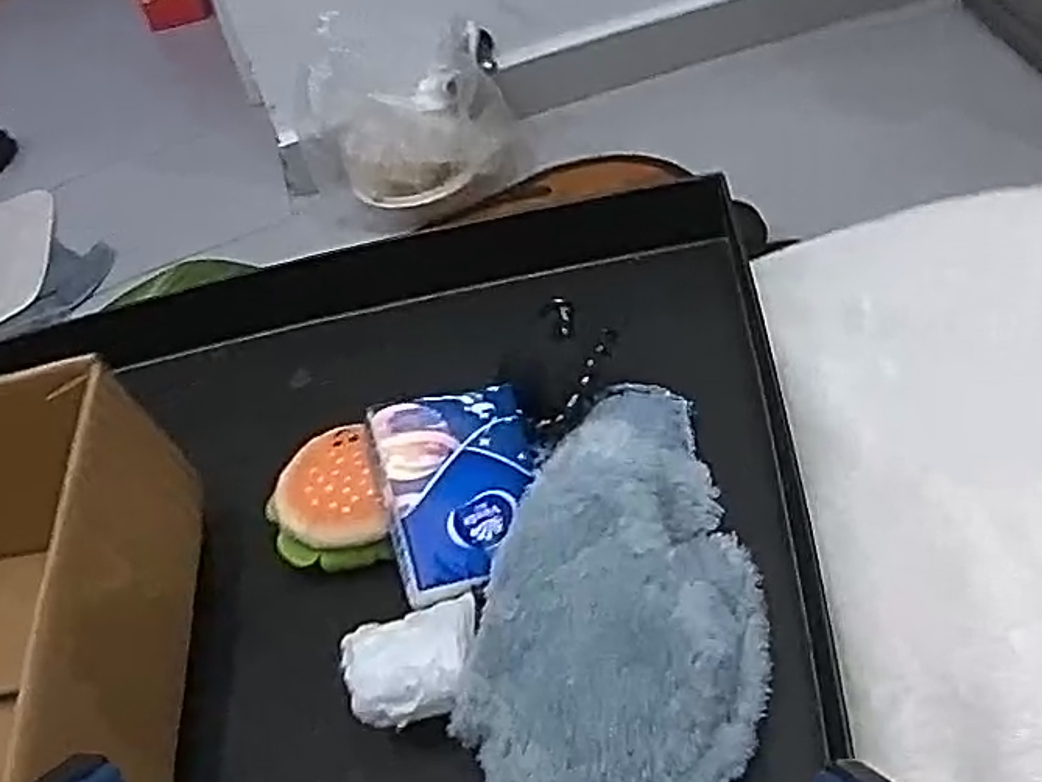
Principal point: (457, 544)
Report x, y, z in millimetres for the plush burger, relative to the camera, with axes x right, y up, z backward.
[-47, -2, -408]
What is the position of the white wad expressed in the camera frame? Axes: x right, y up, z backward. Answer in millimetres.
[-18, -56, -351]
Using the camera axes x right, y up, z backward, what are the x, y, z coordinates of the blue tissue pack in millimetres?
[-3, -4, -385]
